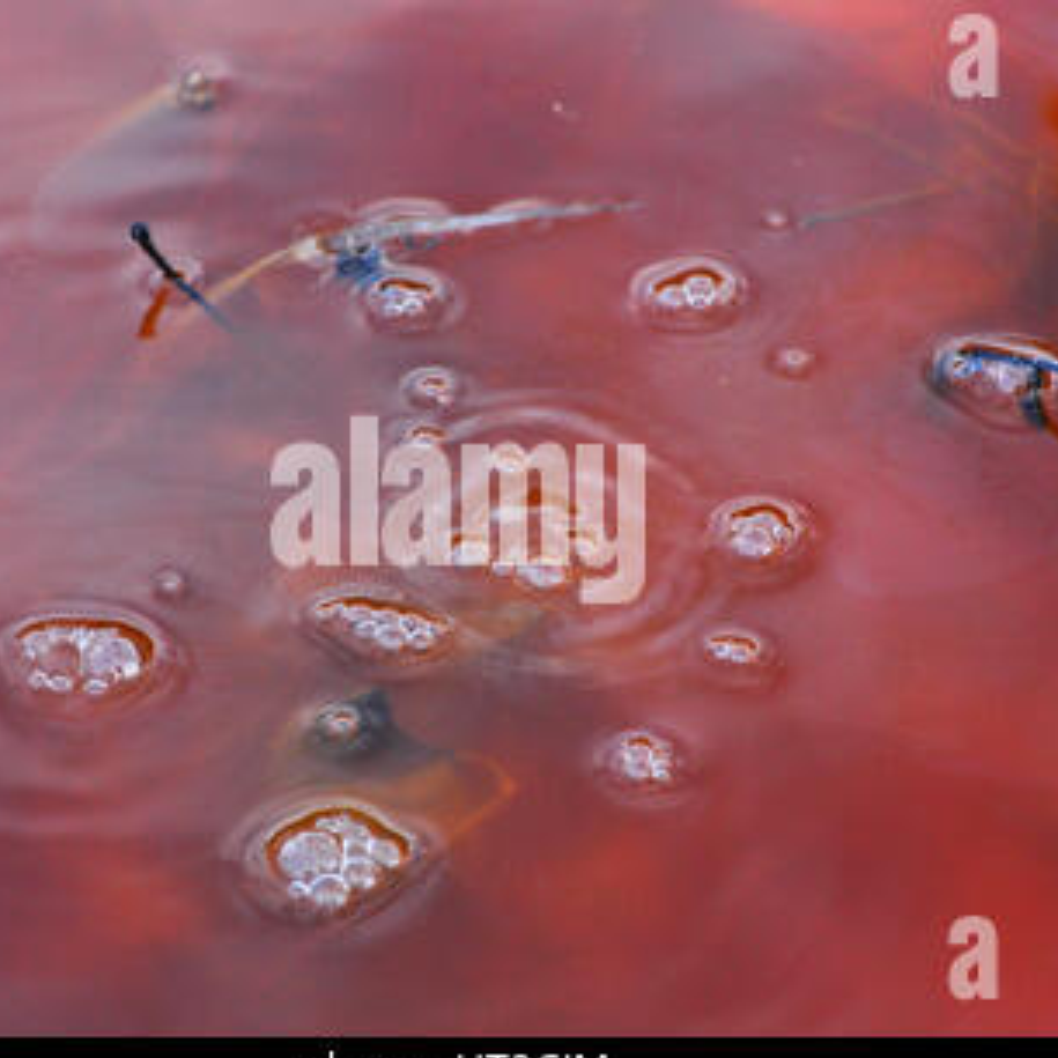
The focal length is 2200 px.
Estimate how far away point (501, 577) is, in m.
0.439
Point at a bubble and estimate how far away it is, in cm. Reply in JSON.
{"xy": [81, 660], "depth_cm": 42.8}
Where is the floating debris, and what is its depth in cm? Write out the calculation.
Location: (372, 248)
Edges: (171, 282), (633, 206)
Size in pixels = √((633 − 171)² + (282 − 206)²) = 468 px
True size ≈ 10.3 cm
Distance from the camera = focal length × true size / size in pixels = 2200 × 10.3 / 468 = 48.4 cm
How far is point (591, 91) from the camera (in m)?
0.521
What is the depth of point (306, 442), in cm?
45.7
